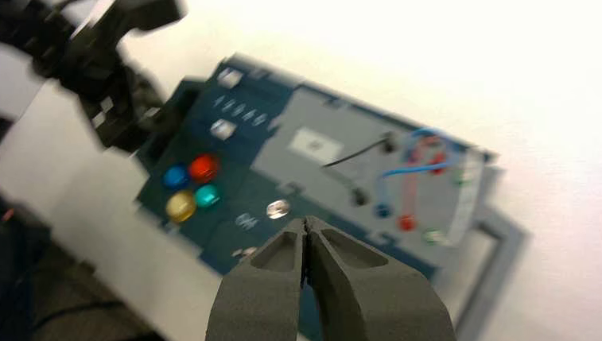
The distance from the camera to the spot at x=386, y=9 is 17.7 in.
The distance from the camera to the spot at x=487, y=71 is 15.3 in.
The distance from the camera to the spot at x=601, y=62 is 14.2 in.
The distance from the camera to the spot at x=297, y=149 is 13.6 in.
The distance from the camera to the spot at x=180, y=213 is 13.7 in.
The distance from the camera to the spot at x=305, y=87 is 14.3 in.
